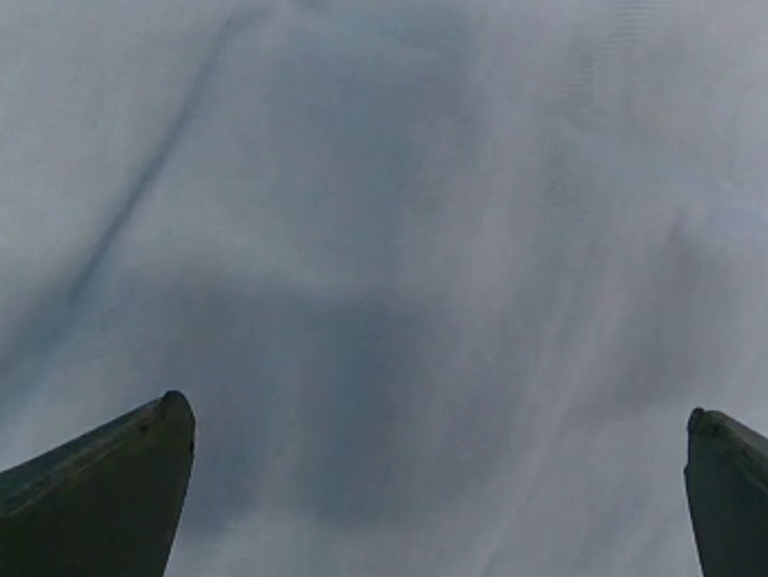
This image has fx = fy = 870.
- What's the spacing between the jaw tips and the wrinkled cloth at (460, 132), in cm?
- The separation between the fingertips and the wrinkled cloth at (460, 132) measures 6 centimeters.
